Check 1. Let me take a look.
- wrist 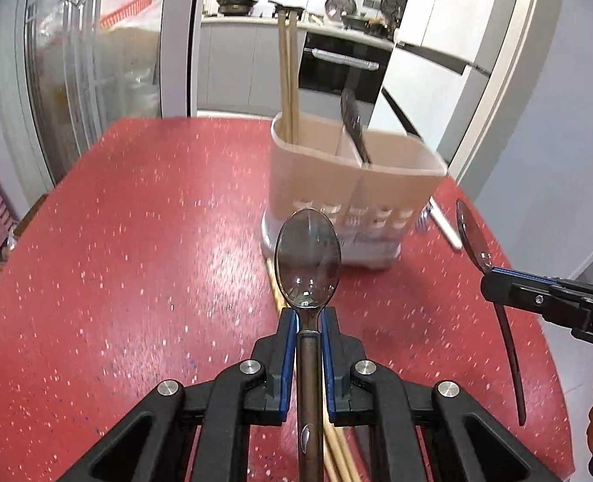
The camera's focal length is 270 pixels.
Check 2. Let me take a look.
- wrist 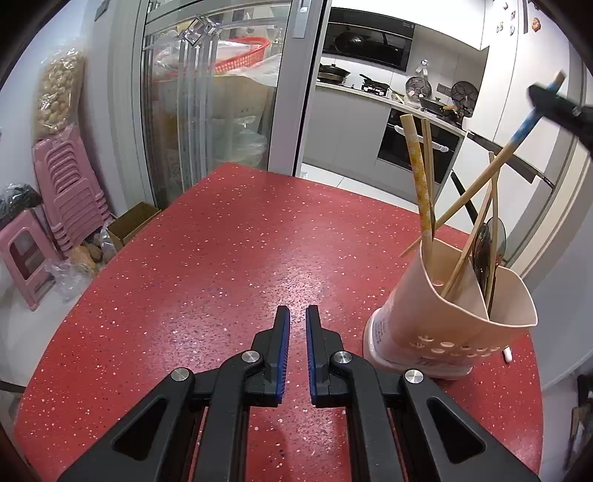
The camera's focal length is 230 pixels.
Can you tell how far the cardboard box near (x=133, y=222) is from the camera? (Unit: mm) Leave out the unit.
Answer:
859
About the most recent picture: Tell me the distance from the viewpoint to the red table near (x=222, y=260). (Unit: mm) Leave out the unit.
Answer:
305
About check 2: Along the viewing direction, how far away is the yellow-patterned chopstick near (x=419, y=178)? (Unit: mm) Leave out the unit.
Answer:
131
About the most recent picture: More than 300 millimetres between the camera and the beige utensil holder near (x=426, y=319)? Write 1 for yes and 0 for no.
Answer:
0
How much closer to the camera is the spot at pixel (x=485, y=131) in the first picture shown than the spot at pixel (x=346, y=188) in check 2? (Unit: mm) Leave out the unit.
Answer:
1358
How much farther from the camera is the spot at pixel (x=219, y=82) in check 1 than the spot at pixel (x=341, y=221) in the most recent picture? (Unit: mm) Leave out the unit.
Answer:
1303
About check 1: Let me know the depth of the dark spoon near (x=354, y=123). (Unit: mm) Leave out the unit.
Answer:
217
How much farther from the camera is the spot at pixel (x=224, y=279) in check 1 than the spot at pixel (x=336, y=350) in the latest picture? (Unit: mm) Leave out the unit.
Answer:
165
